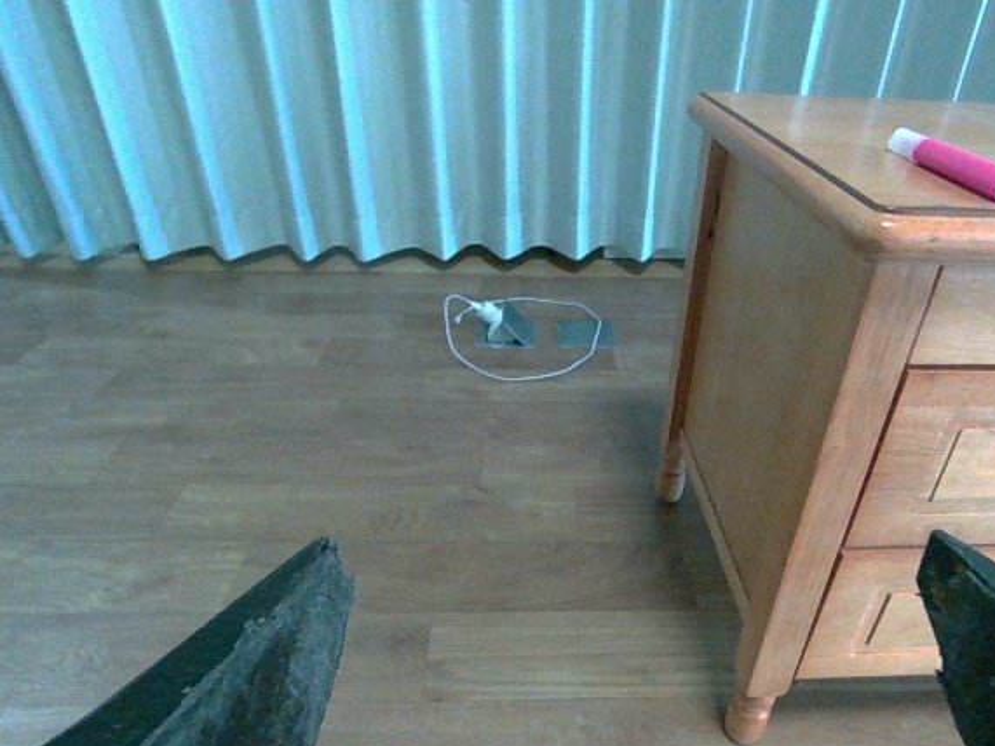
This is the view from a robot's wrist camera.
Q1. What forward advance puts the fingertips level with the pink marker at [988, 178]?
A1. 31.3 cm.

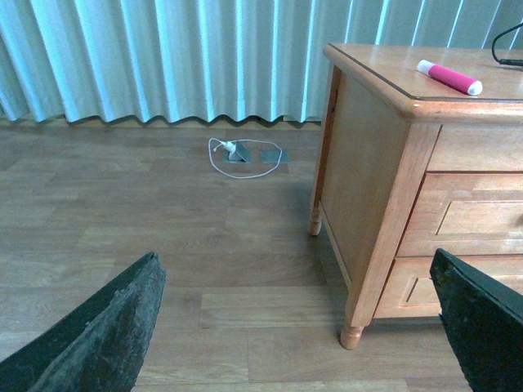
Q2. What forward advance puts the fingertips level with the pink marker at [463, 83]?
A2. 31.3 cm.

